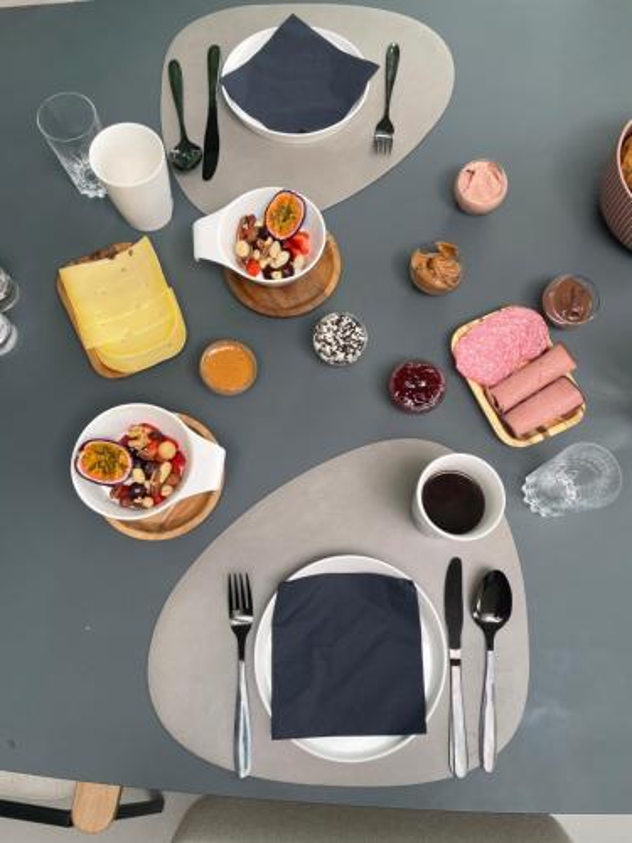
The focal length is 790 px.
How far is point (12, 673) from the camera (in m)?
0.81
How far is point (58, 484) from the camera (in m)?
0.86
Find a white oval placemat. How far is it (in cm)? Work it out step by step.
Location: (277, 553)
Opposite edges: (152, 695), (509, 533)
Size in pixels = √((509 - 152)² + (695 - 533)²) = 392 px
True size ≈ 41.1 cm
Depth = focal length × true size / size in pixels = 790 × 41.1 / 392 = 82.8 cm
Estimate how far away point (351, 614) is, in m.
0.82
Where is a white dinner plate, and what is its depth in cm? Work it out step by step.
Location: (428, 665)
Opposite edges: (358, 761), (361, 557)
Size in pixels = √((361 - 358)² + (761 - 557)²) = 204 px
True size ≈ 20.5 cm
Depth = focal length × true size / size in pixels = 790 × 20.5 / 204 = 79.4 cm
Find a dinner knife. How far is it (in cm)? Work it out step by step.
Location: (455, 666)
Opposite edges: (454, 558), (459, 778)
Size in pixels = √((459 - 454)² + (778 - 558)²) = 220 px
True size ≈ 22.4 cm
Depth = focal length × true size / size in pixels = 790 × 22.4 / 220 = 80.4 cm
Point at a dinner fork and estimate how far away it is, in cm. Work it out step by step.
Location: (241, 703)
Opposite edges: (240, 574), (243, 778)
Size in pixels = √((243 - 240)² + (778 - 574)²) = 204 px
True size ≈ 20.9 cm
Depth = focal length × true size / size in pixels = 790 × 20.9 / 204 = 80.9 cm
